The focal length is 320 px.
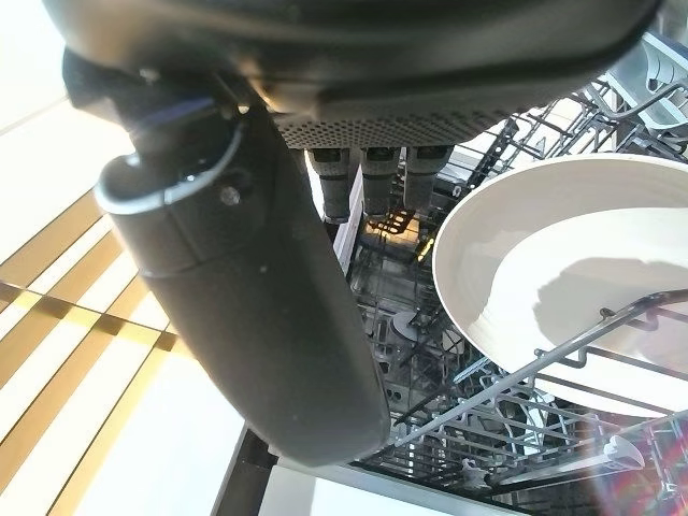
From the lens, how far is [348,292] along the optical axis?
0.074 m

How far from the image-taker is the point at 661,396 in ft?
0.796

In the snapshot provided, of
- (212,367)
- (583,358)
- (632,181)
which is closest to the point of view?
(212,367)

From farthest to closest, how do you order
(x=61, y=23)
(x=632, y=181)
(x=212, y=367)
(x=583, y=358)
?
(x=583, y=358) → (x=632, y=181) → (x=212, y=367) → (x=61, y=23)

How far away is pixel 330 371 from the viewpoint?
0.067m

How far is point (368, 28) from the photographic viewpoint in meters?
0.043

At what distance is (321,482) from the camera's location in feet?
0.864

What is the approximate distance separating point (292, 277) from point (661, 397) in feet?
1.072

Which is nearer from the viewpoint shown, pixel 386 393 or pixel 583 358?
pixel 386 393

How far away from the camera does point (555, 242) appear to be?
237mm

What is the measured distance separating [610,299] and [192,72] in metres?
0.292

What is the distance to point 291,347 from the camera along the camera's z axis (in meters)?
0.061

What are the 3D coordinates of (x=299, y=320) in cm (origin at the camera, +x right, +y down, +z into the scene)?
(-0.8, 1.0, 6.1)

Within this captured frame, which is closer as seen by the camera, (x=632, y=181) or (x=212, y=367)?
(x=212, y=367)

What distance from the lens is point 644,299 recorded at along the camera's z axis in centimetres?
21.4

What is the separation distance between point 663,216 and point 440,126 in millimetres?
203

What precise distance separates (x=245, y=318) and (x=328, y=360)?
0.75 inches

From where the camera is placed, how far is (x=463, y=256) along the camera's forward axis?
9.76 inches

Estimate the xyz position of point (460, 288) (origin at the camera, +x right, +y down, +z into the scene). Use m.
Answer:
(0.097, 0.018, 0.265)

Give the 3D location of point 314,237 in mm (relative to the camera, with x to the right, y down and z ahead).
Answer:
(-5, -6, 63)

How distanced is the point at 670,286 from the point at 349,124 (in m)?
0.252

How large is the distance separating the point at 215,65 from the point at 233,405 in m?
0.067

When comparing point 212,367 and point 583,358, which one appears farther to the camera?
point 583,358
